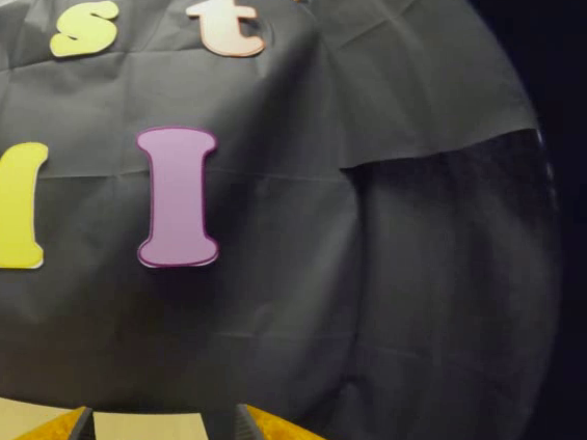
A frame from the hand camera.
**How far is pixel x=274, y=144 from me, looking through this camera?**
around 780 millimetres

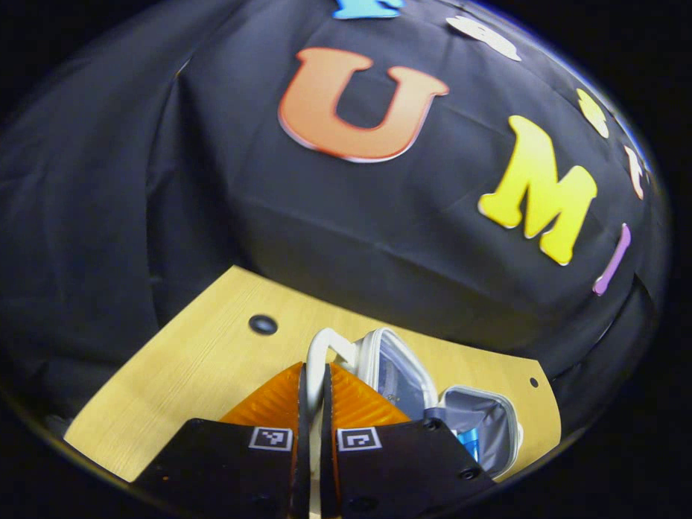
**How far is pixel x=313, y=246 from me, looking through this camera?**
around 458 millimetres

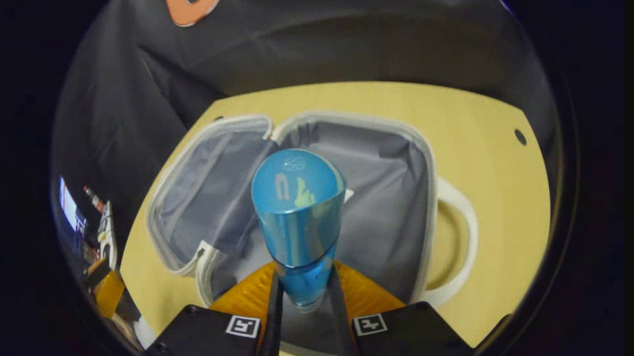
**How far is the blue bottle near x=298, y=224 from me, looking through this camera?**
around 70 millimetres

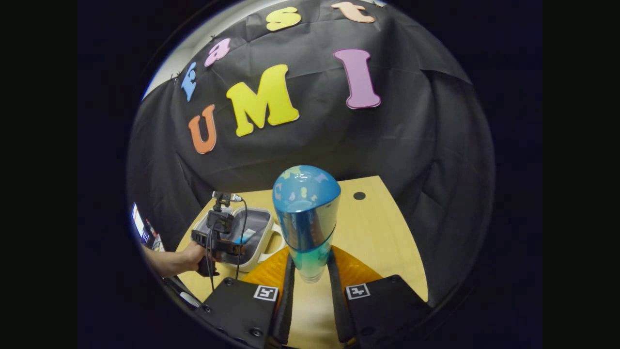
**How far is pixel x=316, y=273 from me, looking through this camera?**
around 116 millimetres

